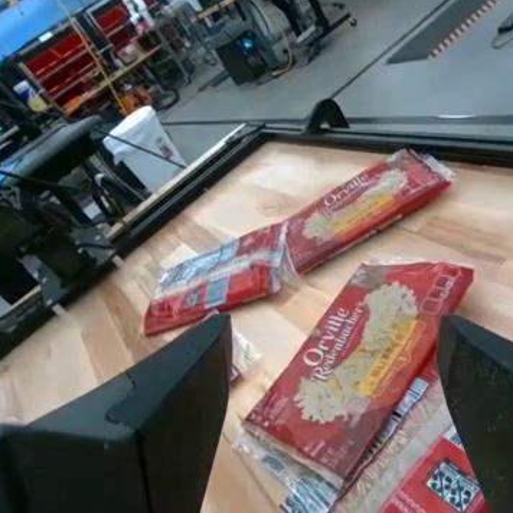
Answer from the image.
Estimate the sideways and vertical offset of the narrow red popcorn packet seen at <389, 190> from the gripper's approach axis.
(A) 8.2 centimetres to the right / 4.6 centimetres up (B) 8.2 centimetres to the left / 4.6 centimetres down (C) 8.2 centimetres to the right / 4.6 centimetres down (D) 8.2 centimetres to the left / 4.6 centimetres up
C
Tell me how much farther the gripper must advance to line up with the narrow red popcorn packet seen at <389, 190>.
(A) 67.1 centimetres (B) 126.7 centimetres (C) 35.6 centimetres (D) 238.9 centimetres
C
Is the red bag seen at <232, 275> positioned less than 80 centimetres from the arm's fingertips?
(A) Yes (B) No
A
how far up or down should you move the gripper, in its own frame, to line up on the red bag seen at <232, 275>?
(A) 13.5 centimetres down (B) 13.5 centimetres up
A
